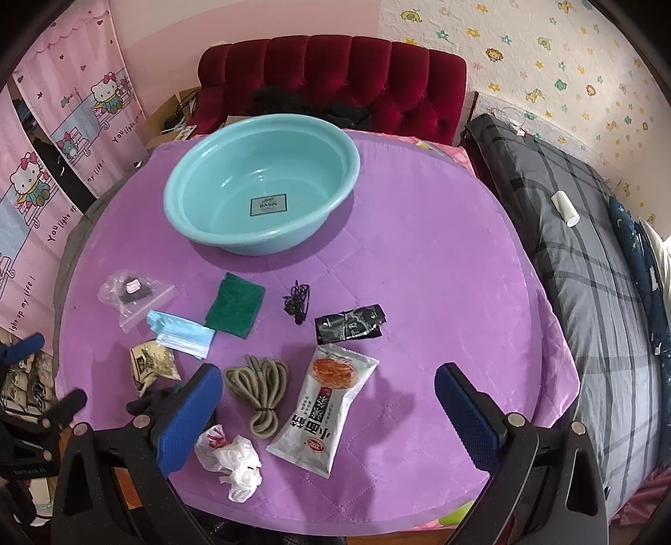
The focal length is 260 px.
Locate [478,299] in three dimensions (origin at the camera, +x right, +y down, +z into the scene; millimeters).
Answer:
(200, 12, 311)

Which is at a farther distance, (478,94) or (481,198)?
(478,94)

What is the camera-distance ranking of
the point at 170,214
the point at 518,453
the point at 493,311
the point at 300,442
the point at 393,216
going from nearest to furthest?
the point at 518,453 < the point at 300,442 < the point at 170,214 < the point at 493,311 < the point at 393,216

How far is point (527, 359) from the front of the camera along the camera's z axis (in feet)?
0.889

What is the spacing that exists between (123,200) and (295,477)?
59.8cm

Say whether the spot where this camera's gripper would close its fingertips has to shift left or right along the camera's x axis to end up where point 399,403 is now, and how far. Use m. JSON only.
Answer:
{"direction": "right", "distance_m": 0.076}

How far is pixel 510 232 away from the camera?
1.168ft

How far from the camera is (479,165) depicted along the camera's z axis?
102.9cm

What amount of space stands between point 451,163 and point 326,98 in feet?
2.588

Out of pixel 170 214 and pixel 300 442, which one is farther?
pixel 170 214

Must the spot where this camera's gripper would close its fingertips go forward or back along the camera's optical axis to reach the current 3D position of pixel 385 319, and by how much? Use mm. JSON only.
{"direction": "forward", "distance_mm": 153}

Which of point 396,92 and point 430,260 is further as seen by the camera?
point 396,92

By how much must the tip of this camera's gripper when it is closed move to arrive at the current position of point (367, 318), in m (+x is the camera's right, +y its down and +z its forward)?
(0.039, -0.006, 0.154)

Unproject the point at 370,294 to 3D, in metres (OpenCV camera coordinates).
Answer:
(0.050, 0.004, 0.322)

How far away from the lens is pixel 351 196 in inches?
15.44

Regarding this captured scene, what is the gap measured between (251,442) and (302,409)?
0.080 m

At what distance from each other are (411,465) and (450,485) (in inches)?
2.49

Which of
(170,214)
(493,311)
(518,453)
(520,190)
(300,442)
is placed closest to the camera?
(518,453)

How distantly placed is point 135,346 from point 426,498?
0.419m

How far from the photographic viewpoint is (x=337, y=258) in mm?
345

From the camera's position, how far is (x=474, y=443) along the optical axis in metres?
0.071

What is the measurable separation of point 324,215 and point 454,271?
198 mm

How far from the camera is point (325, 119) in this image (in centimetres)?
86.1

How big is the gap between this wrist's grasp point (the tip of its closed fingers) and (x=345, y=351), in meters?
0.153

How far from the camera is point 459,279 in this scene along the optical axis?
0.324 metres

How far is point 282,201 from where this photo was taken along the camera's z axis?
0.387 m

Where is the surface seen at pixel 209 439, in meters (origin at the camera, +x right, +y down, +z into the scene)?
(-0.134, 0.165, 0.228)
